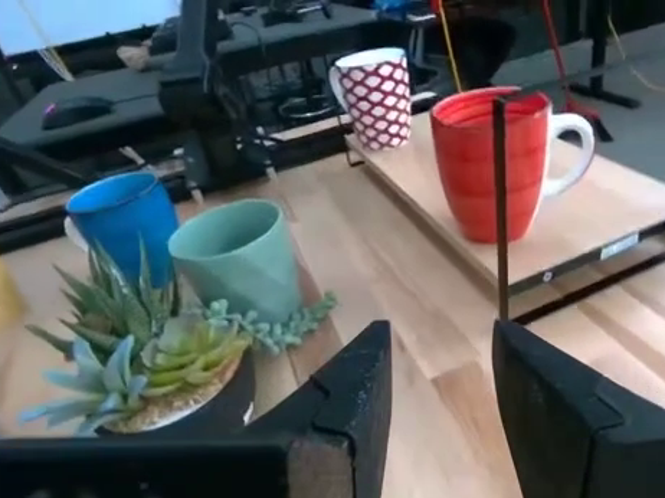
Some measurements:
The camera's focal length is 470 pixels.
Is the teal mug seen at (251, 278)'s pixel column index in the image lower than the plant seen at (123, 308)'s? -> no
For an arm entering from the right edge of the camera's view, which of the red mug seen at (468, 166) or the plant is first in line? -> the red mug
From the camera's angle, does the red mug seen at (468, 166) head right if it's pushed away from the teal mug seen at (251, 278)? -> yes
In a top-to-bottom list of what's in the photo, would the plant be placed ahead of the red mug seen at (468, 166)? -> no
